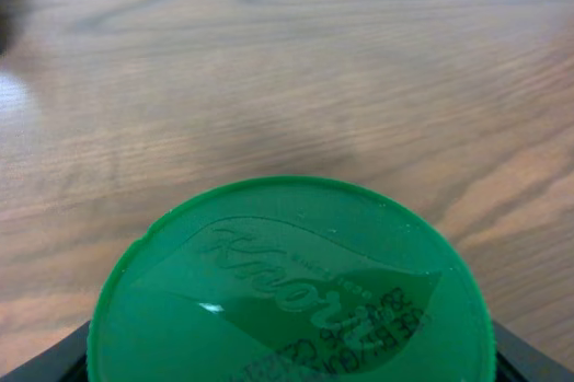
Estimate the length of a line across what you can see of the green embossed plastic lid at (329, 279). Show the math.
Real size: about 6.6 cm
Edge pixels: (107, 279), (472, 279)
Size in the image = 472 - 107 = 365 px
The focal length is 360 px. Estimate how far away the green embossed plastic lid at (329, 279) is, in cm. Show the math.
Distance from the camera = focal length * real size / size in the image = 360 * 6.6 / 365 = 6.5 cm
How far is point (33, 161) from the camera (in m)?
0.202
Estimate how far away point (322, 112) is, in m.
0.234
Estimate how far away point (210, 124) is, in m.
0.224
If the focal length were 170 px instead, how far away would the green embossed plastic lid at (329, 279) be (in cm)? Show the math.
Distance from the camera = focal length * real size / size in the image = 170 * 6.6 / 365 = 3.1 cm
